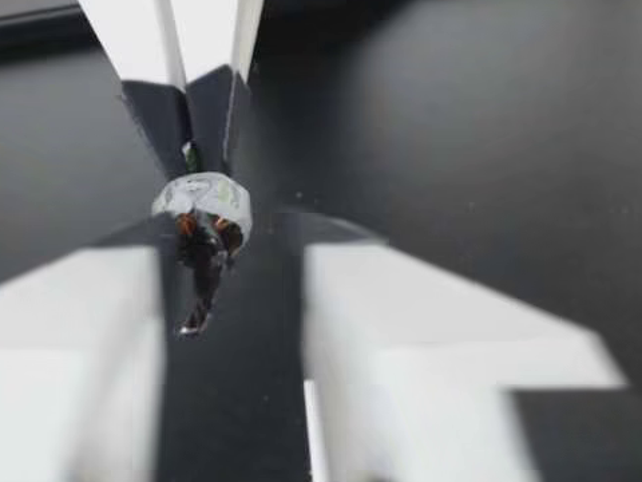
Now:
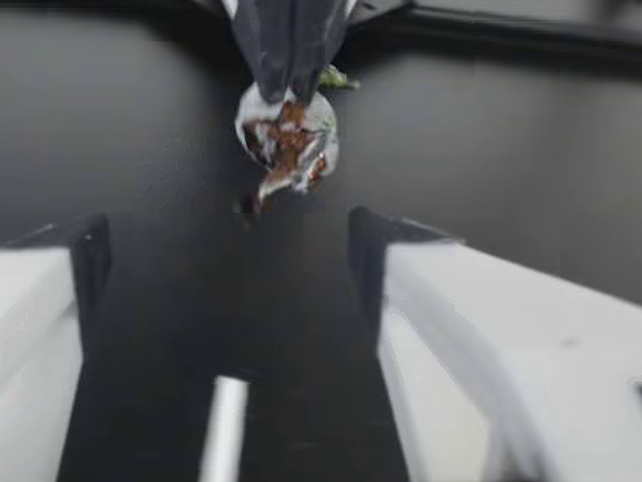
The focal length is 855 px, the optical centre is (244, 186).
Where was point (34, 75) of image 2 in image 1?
[52, 120]
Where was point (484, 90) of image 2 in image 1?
[505, 11]
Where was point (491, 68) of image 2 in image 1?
out of view
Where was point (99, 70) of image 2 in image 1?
[113, 98]
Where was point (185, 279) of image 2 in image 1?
[236, 286]
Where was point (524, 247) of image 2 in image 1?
[580, 164]
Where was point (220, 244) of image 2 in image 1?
[264, 242]
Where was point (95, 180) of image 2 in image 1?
[130, 209]
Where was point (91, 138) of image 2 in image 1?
[118, 168]
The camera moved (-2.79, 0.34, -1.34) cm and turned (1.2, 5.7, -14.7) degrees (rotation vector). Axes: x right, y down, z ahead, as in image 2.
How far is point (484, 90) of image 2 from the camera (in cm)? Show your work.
In image 1: (505, 11)
Lens distortion: small
Without the rotation = (505, 11) rotated by (-1.2, -5.7, 14.7) degrees = (447, 93)
Disparity in x = 447 − 484 = -37 px
Pixels from centre = 447 − 244 = 203 px
Depth = (focal length × move right − pixels from centre × move ahead) / disparity = (855 × (-2.79) − 203 × (-1.34)) / (-37) = (-2385.45 − (-272.02)) / (-37) = -2113.43 / (-37) = 57.1 cm
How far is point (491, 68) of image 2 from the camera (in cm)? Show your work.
In image 1: out of view, so can't triangulate
Depth by eye ≈ 60.4 cm
